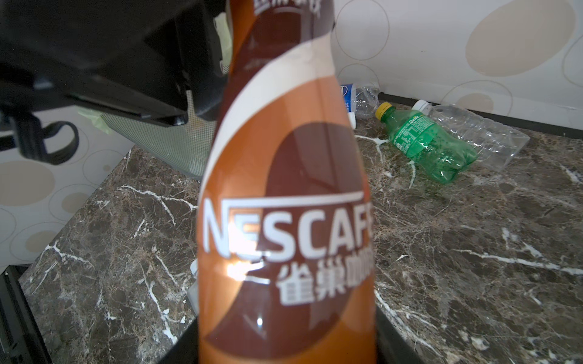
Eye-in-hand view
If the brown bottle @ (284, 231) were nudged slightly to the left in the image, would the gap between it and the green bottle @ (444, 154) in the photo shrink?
No

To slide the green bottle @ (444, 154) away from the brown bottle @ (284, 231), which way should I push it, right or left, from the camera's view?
Right

